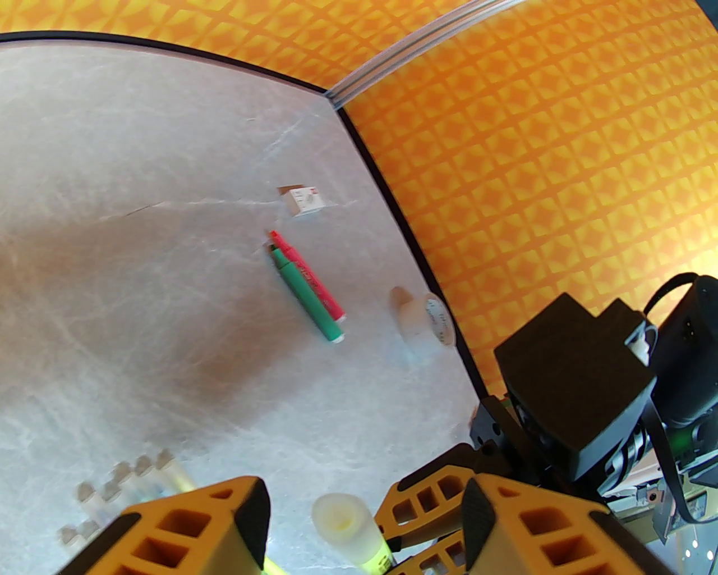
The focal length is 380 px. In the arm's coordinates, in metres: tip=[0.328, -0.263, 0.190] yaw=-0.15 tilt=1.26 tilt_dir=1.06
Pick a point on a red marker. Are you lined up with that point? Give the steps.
Red marker: at (335, 310)
Spot straight below the gripper: (130, 485)
Error right in the picture: about 0.169 m
Error up in the picture: about 0.214 m
Picture right, in the arm's axes = (cos(yaw), sin(yaw)) = (cos(-0.15), sin(-0.15)) = (0.989, -0.149)
Picture up, in the arm's axes = (-sin(yaw), cos(yaw)) = (0.149, 0.989)
Move = error right * picture right + error up * picture up = 0.169 * (0.989, -0.149) + 0.214 * (0.149, 0.989) = (0.199, 0.186) m
New position = tip + move = (0.328, -0.263) + (0.199, 0.186) = (0.527, -0.077) m
Distance to move = sqrt(0.199^2 + 0.186^2) = 0.272 m
Lined up (within 0.02 m)? 0.272 >= 0.02, so no
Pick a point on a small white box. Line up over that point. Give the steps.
Small white box: at (305, 200)
Spot straight below the gripper: (130, 485)
Error right in the picture: about 0.110 m
Error up in the picture: about 0.342 m
Picture right, in the arm's axes = (cos(yaw), sin(yaw)) = (cos(-0.15), sin(-0.15)) = (0.989, -0.149)
Picture up, in the arm's axes = (-sin(yaw), cos(yaw)) = (0.149, 0.989)
Move = error right * picture right + error up * picture up = 0.110 * (0.989, -0.149) + 0.342 * (0.149, 0.989) = (0.160, 0.322) m
New position = tip + move = (0.328, -0.263) + (0.160, 0.322) = (0.488, 0.059) m
Distance to move = sqrt(0.160^2 + 0.322^2) = 0.360 m
Already lined up (within 0.02 m)? 0.360 >= 0.02, so no
